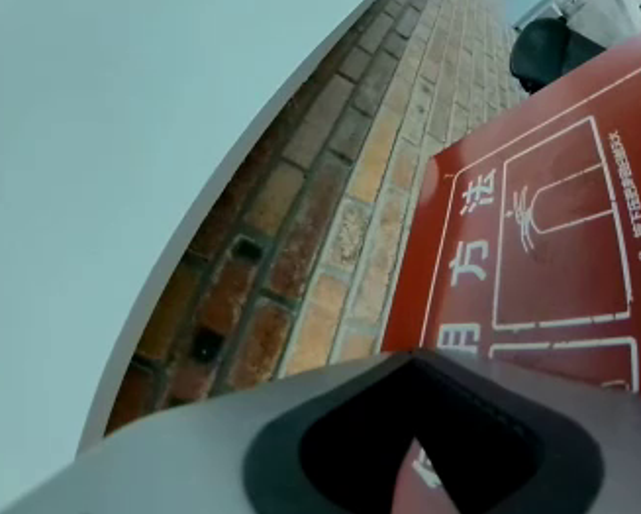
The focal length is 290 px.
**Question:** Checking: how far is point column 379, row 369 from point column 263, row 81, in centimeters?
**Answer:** It's about 29.7 cm.

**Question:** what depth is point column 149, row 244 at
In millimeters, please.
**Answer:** 213 mm.

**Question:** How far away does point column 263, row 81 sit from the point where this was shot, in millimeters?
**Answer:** Depth: 283 mm.

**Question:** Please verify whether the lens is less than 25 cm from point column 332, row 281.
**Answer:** No

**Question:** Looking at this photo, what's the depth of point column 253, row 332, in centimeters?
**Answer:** The camera is 36.1 cm from point column 253, row 332.

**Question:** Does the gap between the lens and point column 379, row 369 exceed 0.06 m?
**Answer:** Yes

